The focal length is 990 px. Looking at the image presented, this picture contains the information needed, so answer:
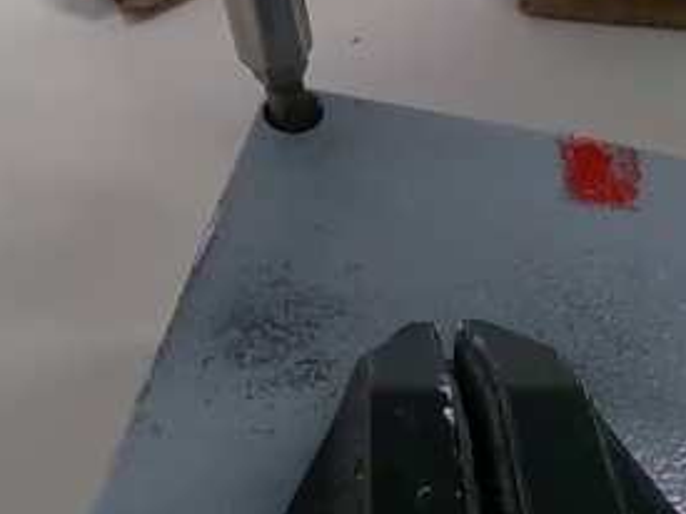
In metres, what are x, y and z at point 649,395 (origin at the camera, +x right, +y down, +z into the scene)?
(0.031, 0.014, 0.100)

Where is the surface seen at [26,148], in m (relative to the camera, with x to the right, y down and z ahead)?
(-0.059, -0.020, 0.183)

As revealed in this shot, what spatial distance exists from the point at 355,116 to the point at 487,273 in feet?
0.092

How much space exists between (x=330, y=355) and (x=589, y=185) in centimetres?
3.9

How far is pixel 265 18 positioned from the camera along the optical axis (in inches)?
4.28

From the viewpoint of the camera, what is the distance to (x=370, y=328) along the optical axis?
0.104 m

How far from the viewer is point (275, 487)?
9.2 centimetres

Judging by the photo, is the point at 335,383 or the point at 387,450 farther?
the point at 335,383

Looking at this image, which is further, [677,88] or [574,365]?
[677,88]

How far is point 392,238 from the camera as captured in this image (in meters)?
0.112

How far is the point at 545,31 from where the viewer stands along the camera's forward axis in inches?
8.20

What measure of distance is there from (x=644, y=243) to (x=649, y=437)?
0.025 metres

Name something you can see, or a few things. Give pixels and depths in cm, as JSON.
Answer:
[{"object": "lid", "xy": [607, 333], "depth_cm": 10.5}]

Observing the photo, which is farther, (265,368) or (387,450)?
(265,368)

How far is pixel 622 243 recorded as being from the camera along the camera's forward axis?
0.112 meters

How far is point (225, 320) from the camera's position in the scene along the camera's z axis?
0.344ft

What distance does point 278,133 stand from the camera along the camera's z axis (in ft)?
0.395

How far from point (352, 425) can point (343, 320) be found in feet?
0.070
